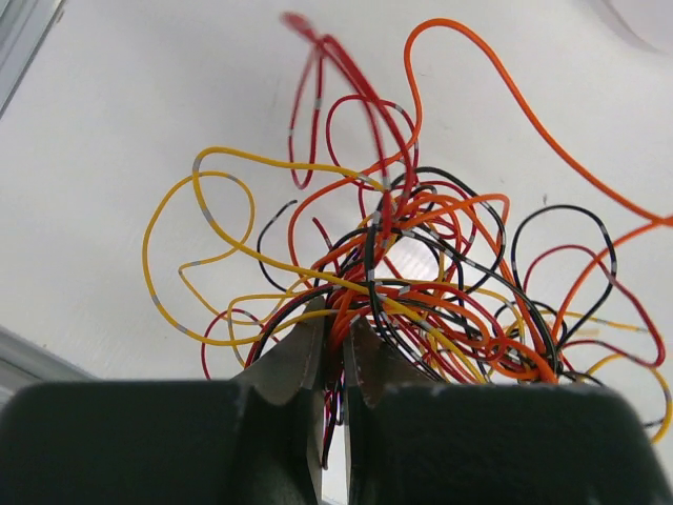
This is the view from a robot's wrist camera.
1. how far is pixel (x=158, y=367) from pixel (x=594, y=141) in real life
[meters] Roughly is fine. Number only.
0.33
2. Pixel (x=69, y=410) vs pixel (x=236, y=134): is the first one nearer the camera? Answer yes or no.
Yes.
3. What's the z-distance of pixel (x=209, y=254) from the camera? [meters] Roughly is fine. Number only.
0.26
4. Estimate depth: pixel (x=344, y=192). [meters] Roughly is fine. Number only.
0.26
